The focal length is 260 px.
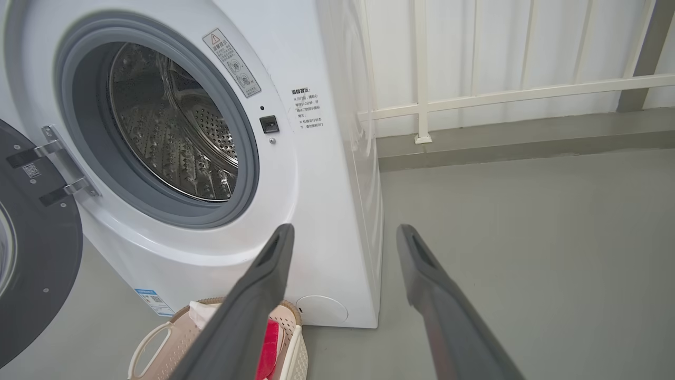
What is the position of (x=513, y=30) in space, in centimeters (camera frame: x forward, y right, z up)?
(94.8, 67.3, 69.2)

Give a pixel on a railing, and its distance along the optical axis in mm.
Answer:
(501,95), 1066 mm

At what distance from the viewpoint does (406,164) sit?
115.4cm

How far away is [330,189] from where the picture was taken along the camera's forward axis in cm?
36.7

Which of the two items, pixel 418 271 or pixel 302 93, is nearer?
pixel 418 271

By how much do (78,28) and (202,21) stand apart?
0.620 ft

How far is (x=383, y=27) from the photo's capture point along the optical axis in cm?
102.3

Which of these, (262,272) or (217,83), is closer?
(262,272)

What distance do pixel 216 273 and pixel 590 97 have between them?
5.144ft

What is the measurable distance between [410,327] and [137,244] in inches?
23.60

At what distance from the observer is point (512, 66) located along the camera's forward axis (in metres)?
1.01

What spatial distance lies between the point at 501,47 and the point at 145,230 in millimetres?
1327

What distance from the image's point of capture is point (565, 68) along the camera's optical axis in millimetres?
984

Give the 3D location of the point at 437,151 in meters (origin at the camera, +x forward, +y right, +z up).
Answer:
(1.106, 0.433, 0.260)

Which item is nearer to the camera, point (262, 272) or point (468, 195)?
point (262, 272)

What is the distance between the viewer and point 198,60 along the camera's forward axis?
1.029 feet

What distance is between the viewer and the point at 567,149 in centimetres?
98.7

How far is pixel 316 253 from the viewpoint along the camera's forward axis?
0.45m
